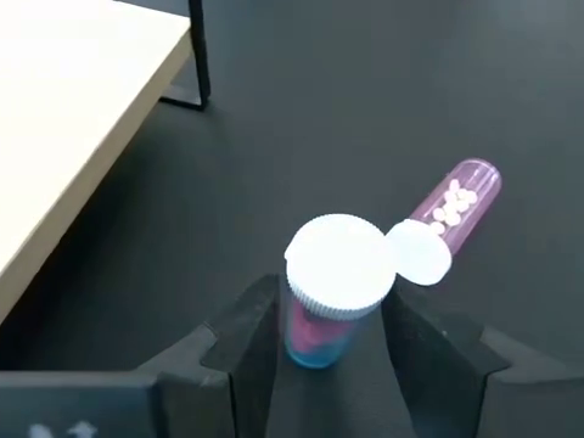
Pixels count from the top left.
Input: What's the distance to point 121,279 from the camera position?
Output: 6.1 in
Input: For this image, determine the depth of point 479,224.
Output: 7.2 in
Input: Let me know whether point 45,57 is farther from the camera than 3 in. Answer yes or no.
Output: yes
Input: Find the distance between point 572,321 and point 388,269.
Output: 4.6 in
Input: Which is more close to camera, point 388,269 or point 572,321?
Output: point 388,269
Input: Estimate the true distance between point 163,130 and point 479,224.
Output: 6.3 in
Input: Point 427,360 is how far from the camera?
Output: 3.0 in
